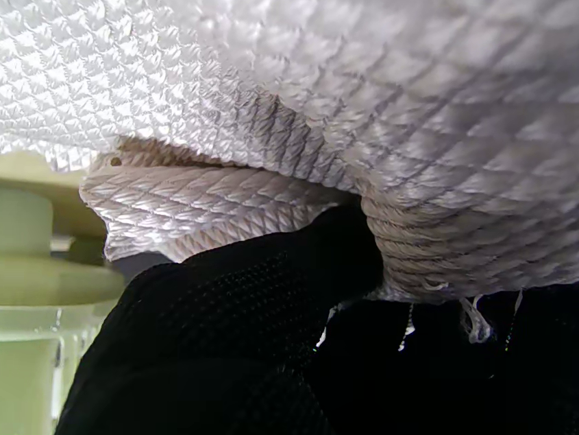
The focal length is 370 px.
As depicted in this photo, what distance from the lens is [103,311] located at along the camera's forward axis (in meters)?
0.208

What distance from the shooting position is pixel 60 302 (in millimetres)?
178

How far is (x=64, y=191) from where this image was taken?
0.609ft

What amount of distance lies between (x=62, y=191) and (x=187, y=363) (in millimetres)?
160

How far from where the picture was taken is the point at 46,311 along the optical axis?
0.537ft

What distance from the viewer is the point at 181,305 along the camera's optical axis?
0.213ft

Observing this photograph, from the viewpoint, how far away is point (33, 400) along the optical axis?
17.3 cm

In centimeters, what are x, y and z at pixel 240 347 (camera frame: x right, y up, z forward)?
(-0.8, -2.2, 6.4)

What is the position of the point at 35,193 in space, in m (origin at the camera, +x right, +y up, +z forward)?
(-0.121, 0.012, 0.188)

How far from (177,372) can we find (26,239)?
168mm

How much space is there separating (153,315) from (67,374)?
17.5 centimetres

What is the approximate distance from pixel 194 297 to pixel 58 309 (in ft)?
0.439

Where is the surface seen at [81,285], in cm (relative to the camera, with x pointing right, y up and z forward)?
(-10.6, -3.5, 20.2)

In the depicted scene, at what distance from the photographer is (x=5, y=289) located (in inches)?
6.47

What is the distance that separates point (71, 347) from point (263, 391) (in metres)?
0.185

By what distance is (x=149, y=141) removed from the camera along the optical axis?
0.348ft

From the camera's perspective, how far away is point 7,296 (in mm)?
162
